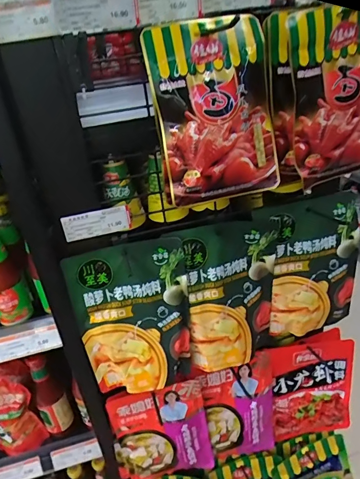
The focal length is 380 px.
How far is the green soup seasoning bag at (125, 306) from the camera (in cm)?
59.5
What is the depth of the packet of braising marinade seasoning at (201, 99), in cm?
46.1
